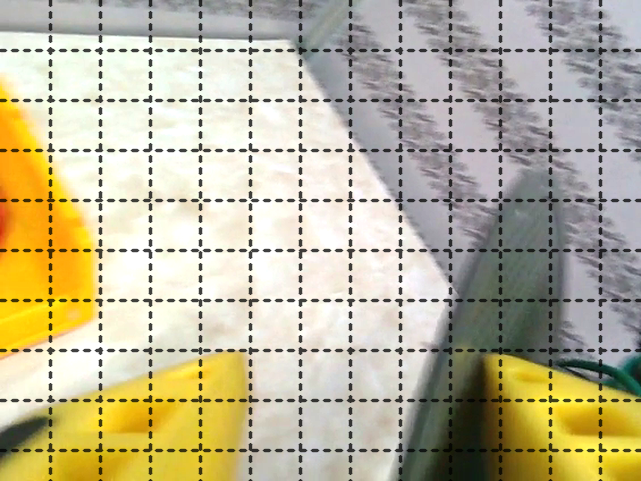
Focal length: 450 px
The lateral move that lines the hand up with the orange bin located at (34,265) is 0.246 metres to the left.
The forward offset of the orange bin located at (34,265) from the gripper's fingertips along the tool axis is 0.212 metres.
